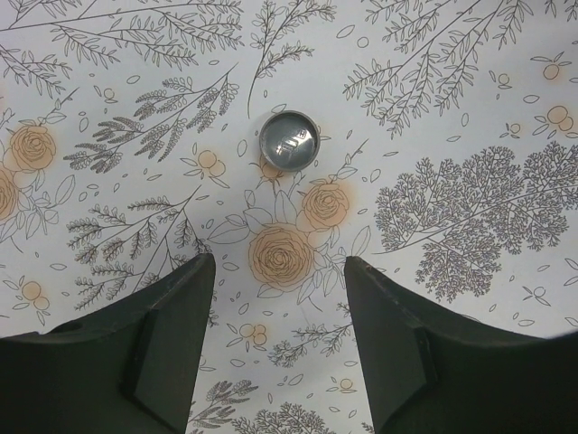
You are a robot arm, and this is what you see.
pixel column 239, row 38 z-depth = 7.8 in
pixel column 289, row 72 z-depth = 7.9 in
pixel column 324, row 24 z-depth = 7.7 in
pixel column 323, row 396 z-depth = 8.9 in
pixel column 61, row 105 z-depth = 8.0 in
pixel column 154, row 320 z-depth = 3.3 in
